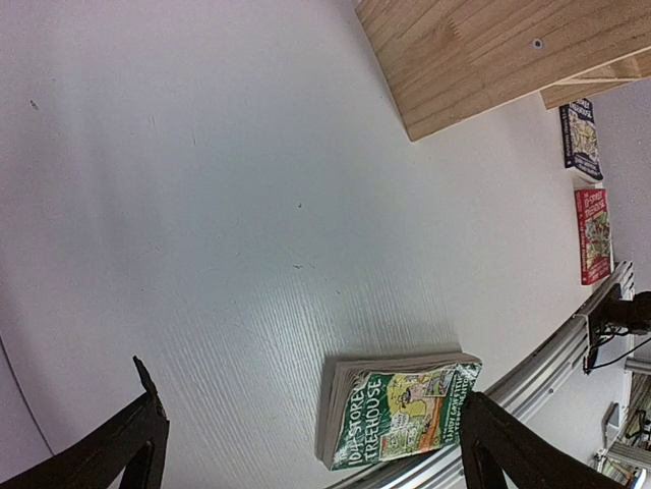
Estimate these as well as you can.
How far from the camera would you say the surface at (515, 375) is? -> Roughly 18.6 in from the viewpoint.
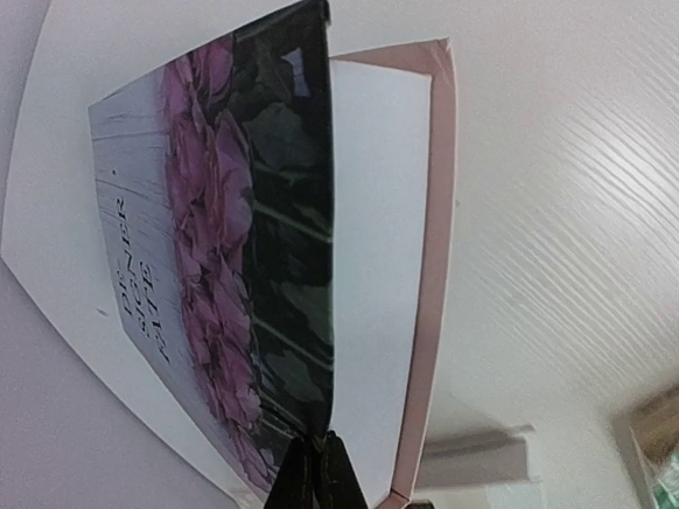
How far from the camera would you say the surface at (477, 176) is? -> Roughly 7.3 in from the viewpoint.
